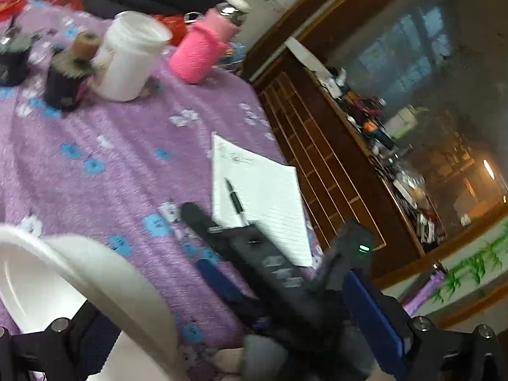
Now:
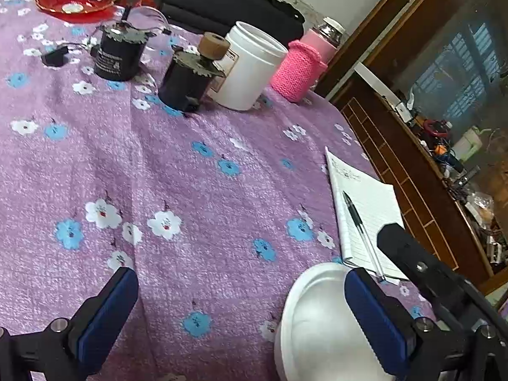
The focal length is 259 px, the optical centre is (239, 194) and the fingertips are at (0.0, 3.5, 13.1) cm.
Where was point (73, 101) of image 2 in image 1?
out of view
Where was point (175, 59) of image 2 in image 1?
[50, 63]
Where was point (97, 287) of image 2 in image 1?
out of view
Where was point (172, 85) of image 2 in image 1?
[50, 87]
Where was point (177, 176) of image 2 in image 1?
[42, 182]
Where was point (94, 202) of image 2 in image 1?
out of view
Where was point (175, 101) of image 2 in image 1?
[55, 102]
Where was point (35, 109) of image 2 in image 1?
out of view
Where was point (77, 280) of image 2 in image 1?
out of view
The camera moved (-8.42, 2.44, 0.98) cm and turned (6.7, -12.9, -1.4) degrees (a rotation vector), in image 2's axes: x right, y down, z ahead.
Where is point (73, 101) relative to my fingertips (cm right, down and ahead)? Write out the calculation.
Match in image 1: out of view, so can't triangulate
Depth: about 20.7 cm
Right of the camera: about -16.5 cm
Down from the camera: about -9.3 cm
From the fingertips = (right, down, depth) - fingertips = (-16.5, -9.3, 20.7) - (0.0, 3.5, 13.1) = (-16.5, -12.8, 7.6) cm
If I closed now, would that point be between the fingertips? no
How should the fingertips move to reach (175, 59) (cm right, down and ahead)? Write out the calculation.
Match in image 1: (50, 63)
Lens distortion: too large to triangulate
Depth: about 25.0 cm
Right of the camera: about -7.1 cm
Down from the camera: about -14.7 cm
From the fingertips = (right, down, depth) - fingertips = (-7.1, -14.7, 25.0) - (0.0, 3.5, 13.1) = (-7.1, -18.2, 11.9) cm
If I closed now, would that point be between the fingertips? no
